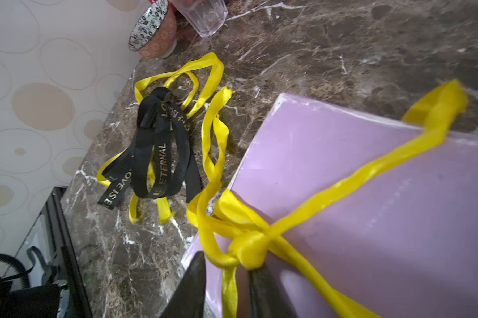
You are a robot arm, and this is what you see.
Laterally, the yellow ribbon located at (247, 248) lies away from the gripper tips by 9 millimeters to the right.
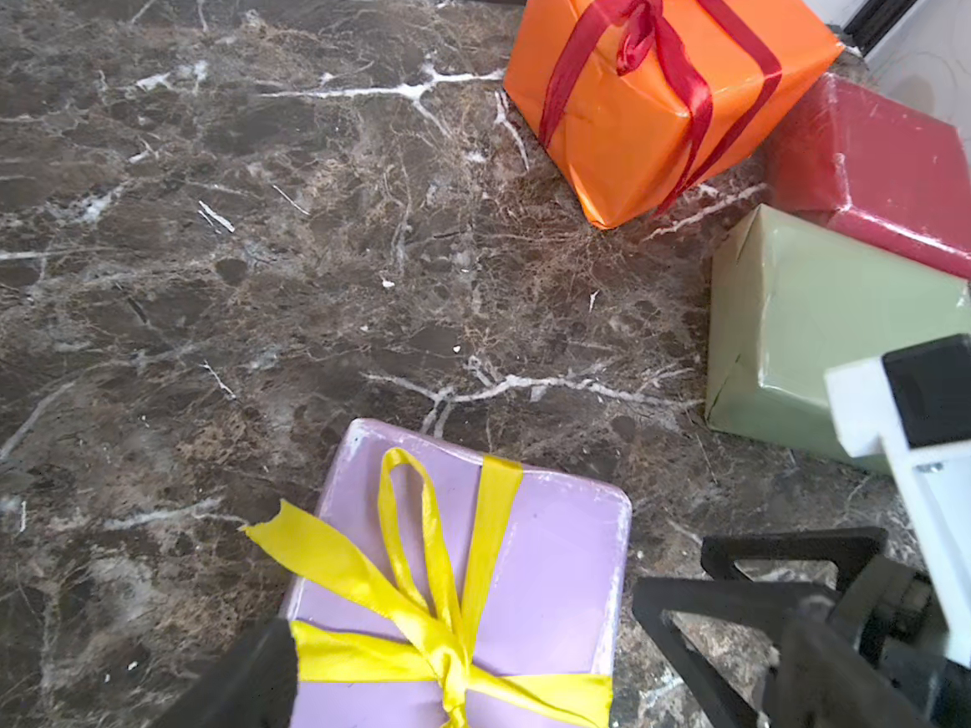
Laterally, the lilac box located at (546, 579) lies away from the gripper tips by 5 millimeters to the right.
